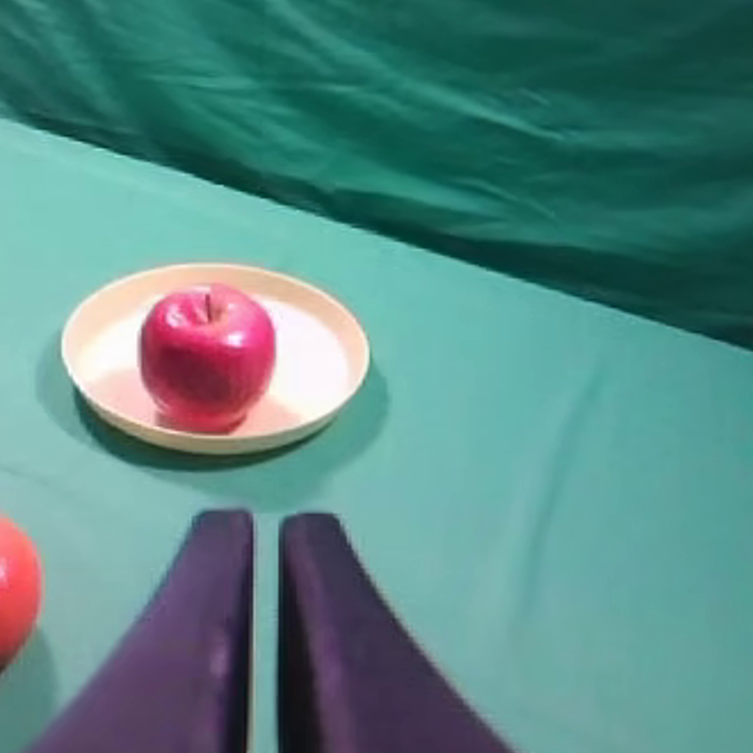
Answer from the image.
From this photo, how wide is the apple @ (208, 350)? Use centimeters. Maybe 7.4 cm.
How much is the distance from the apple @ (208, 350) to the yellow plate @ (316, 382)? Use centimeters. About 10.7 cm, straight-line.
What's the depth to the yellow plate @ (316, 382)? Use centimeters. 68.6 cm, roughly.
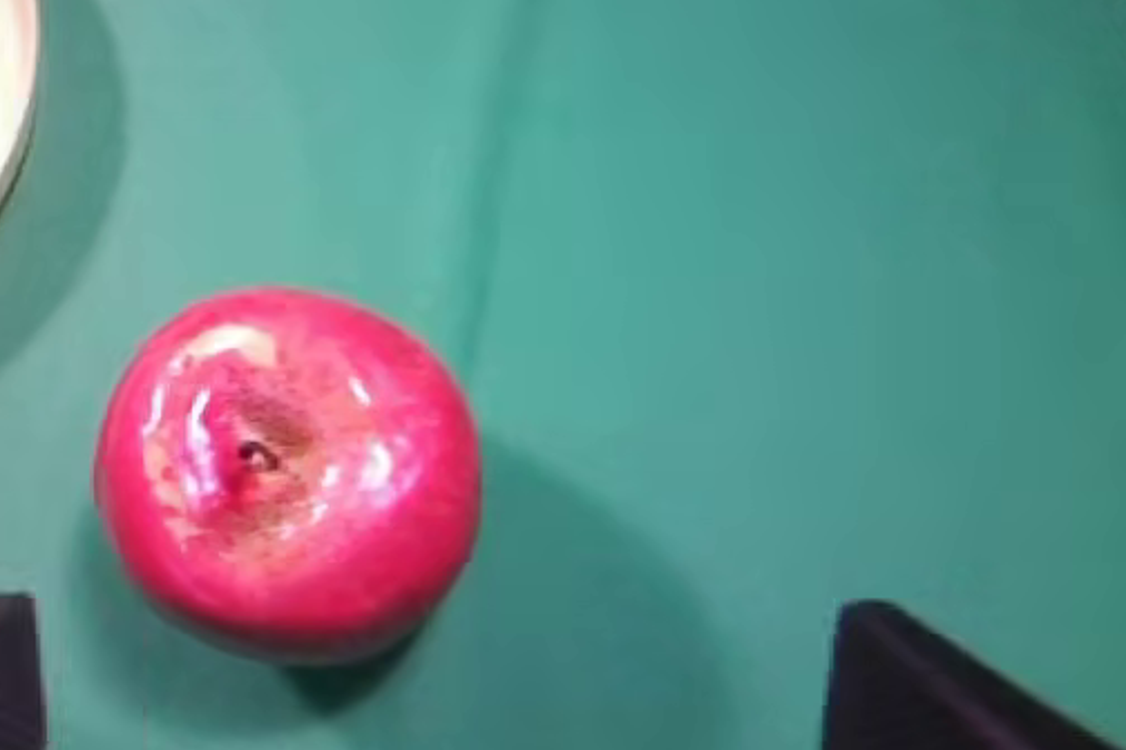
What's the depth to the apple @ (291, 472)? Use centimeters. 20.5 cm, roughly.
